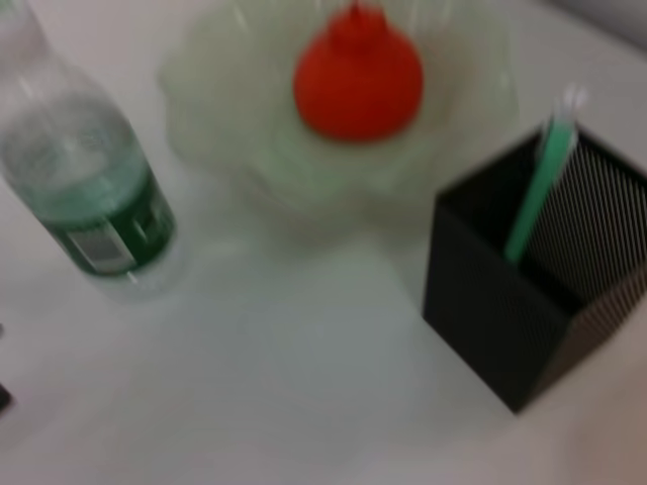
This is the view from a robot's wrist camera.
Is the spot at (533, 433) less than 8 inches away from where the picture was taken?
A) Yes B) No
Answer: B
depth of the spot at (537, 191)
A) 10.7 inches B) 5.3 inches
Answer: A
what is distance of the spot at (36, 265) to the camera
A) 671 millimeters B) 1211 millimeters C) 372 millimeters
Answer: C
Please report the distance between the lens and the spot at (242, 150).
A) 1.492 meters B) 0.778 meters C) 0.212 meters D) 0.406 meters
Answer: D
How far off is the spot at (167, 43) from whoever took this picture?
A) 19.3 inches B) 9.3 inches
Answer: A
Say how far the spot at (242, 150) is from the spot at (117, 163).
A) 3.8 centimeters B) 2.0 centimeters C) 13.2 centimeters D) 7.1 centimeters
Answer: C
